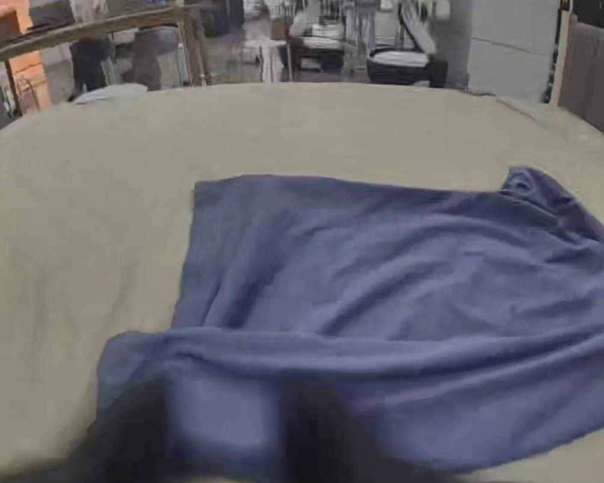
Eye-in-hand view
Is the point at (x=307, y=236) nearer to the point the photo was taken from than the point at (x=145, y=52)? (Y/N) Y
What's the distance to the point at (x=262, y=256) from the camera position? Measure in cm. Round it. 33 centimetres
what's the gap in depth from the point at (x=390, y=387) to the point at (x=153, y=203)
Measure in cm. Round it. 18 centimetres
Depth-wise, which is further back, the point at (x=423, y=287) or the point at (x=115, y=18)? the point at (x=115, y=18)
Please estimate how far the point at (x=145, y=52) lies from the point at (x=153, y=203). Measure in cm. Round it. 219 centimetres
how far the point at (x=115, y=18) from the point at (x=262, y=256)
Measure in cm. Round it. 170 centimetres
